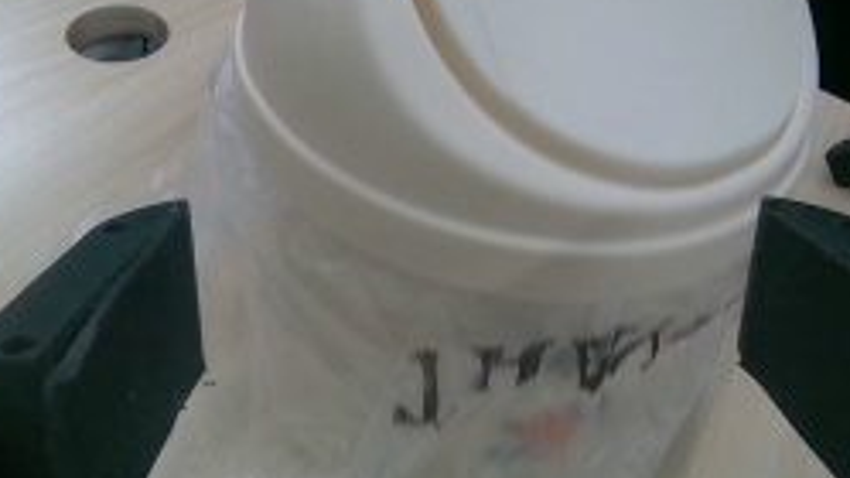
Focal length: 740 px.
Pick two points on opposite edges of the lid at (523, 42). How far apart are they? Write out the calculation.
Physical size: about 12.5 cm
Edges: (240, 42), (810, 42)
Size in the image = 810 - 240 = 570 px
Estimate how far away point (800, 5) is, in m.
0.169
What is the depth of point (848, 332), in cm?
7.9
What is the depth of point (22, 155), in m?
0.310
